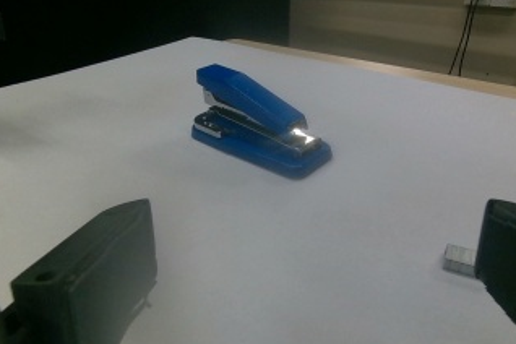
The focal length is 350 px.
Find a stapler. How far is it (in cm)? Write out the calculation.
Pixel: (250, 125)
Edges: (244, 158), (272, 94)
Size in the image = sqrt((272 - 244)^2 + (158 - 94)^2) = 70 px
True size: about 5.6 cm
Depth = focal length * true size / size in the image = 350 * 5.6 / 70 = 28.0 cm
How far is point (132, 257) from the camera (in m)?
0.078
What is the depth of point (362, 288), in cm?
18.4
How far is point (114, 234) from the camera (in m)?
0.072
